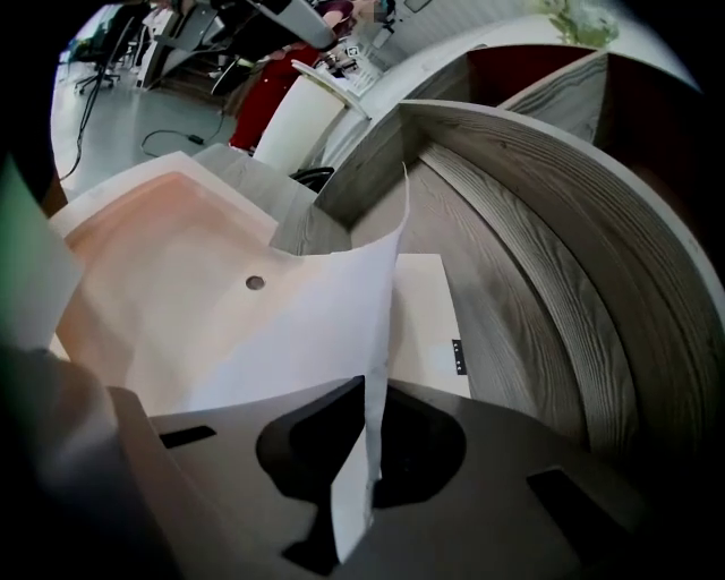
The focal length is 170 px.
[request] what is distance of the spot at (331, 196) to the camera
Reply in plain English.
[reply] It's roughly 43.2 centimetres from the lens.
[request] what is distance of the spot at (232, 236) to the camera
Reply in plain English.
[reply] It's roughly 23.3 centimetres from the lens.
[request] what is distance of the spot at (412, 286) to the camera
Reply in plain English.
[reply] It's roughly 21.0 centimetres from the lens.
